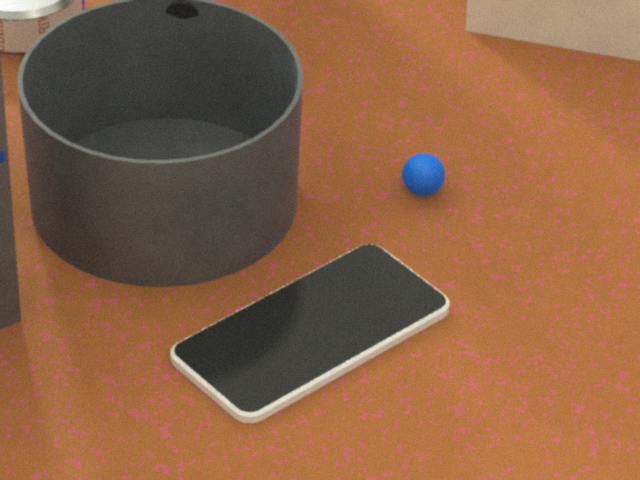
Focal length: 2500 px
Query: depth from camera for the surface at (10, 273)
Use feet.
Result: Close to 4.7 feet.
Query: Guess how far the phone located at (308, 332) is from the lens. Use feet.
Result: It's about 4.7 feet away.
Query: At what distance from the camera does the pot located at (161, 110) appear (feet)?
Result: I'd say 5.3 feet.
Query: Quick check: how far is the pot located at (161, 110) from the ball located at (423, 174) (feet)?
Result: About 0.6 feet, straight-line.
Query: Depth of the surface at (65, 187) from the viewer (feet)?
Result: Roughly 4.8 feet from the viewpoint.
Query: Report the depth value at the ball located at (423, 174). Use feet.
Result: Around 5.0 feet.
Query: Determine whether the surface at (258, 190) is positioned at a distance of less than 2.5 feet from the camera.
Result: No.
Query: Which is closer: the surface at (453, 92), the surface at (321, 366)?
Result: The surface at (321, 366), by the look of it.
